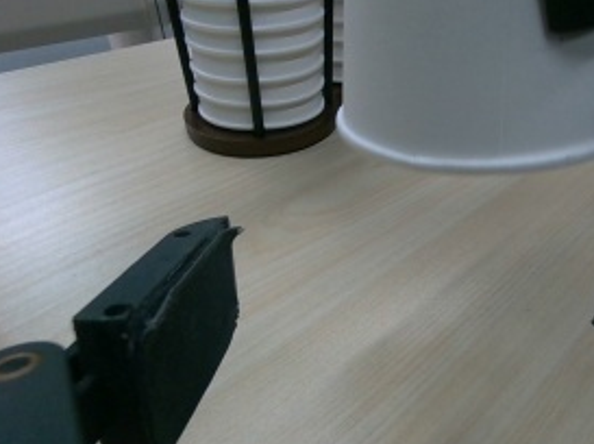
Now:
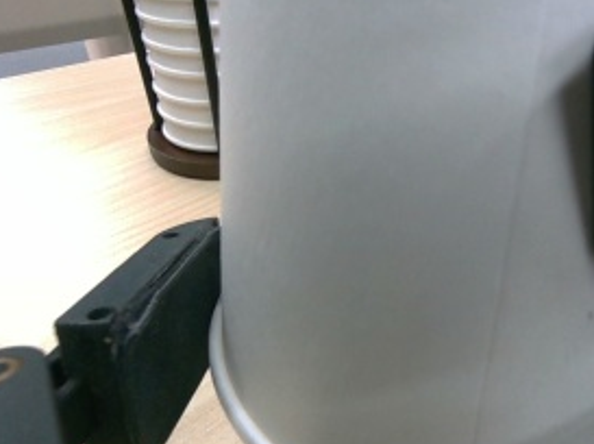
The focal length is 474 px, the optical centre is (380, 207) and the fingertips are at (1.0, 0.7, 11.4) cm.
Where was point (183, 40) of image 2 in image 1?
[223, 18]
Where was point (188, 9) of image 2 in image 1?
out of view
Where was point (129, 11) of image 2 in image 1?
out of view
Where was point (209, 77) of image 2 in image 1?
[247, 54]
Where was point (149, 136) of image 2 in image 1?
[185, 116]
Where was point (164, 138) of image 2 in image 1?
[200, 117]
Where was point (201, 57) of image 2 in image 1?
[239, 35]
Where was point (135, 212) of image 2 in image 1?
[175, 188]
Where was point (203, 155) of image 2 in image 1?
[241, 133]
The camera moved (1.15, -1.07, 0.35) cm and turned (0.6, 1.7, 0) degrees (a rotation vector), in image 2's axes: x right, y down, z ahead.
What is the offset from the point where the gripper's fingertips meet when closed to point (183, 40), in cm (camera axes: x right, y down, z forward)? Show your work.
Same point in image 1: (223, 18)
Lens distortion: small
With the camera's turn undone = (223, 18) rotated by (-0.6, -1.7, 0) degrees = (208, 22)
Shift in x = 208 - 183 = 25 px
Pixels from centre = 208 - 380 = -172 px
Depth = (focal length × move right - pixels from centre × move ahead) / shift = (474 × 1.15 - (-172) × 0.35) / 25 = (545.1 - (-60.2)) / 25 = 605.3 / 25 = 24.2 cm
Right of the camera = (x - centre x) × depth / focal length = (183 - 380) × 24.2 / 474 = -10.1 cm
Down from the camera = (y - centre y) × depth / focal length = (40 - 207) × 24.2 / 474 = -8.5 cm
From the fingertips = (right, down, depth) - fingertips = (-10.1, -8.5, 24.2) - (1.0, 0.7, 11.4) = (-11.1, -9.2, 12.8) cm
Is that point where the fingertips would close? no
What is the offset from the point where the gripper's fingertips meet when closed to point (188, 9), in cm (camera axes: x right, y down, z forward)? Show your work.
Same point in image 1: out of view, so can't triangulate
Depth by eye ≈ 24.0 cm
Right of the camera = (x - centre x) × depth / focal length = (188 - 380) × 24.0 / 474 = -9.7 cm
Down from the camera = (y - centre y) × depth / focal length = (9 - 207) × 24.0 / 474 = -10.0 cm
From the fingertips = (right, down, depth) - fingertips = (-9.7, -10.0, 24.0) - (1.0, 0.7, 11.4) = (-10.7, -10.7, 12.6) cm
Is that point where the fingertips would close? no
